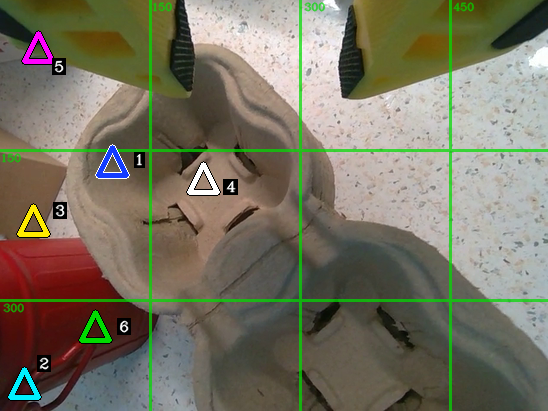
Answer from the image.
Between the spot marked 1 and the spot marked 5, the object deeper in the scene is the spot marked 1.
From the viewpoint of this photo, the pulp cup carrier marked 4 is 18.9 cm away.
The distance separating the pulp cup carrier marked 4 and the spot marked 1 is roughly 4.7 cm.
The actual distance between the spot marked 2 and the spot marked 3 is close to 16.1 cm.
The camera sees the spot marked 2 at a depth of 14.8 cm.
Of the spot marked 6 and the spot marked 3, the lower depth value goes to the spot marked 6.
